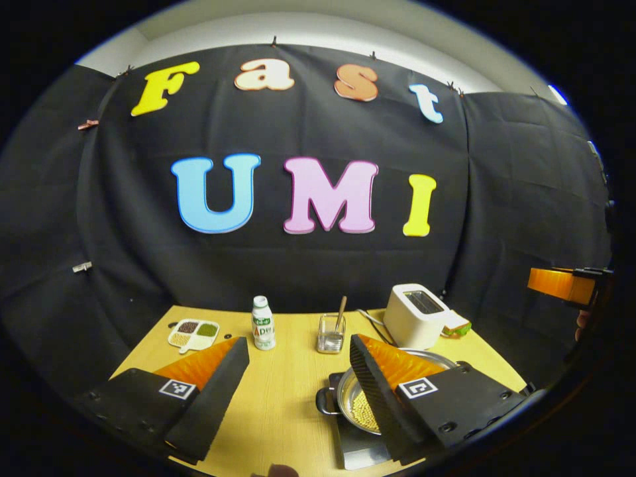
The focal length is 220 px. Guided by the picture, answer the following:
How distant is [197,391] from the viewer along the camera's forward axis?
0.06 metres

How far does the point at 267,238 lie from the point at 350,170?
424 millimetres

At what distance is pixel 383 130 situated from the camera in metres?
0.75

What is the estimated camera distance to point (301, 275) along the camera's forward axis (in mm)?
815

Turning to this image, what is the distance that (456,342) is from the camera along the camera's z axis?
50.5cm

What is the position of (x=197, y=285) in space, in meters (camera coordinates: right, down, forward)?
(-0.470, 0.212, 0.715)

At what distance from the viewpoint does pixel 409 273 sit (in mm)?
905

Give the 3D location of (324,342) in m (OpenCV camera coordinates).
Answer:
(0.027, 0.333, 0.537)

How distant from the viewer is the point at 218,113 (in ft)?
1.93

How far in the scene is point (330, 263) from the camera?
82.7cm

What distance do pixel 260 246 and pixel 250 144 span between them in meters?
0.42

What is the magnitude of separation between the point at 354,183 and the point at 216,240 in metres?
0.57

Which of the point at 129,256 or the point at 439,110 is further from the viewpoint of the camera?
the point at 439,110

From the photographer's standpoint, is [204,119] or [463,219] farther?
[463,219]

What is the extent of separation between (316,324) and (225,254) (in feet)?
1.45

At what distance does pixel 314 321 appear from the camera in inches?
28.31

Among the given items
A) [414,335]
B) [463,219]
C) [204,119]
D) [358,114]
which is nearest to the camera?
[414,335]
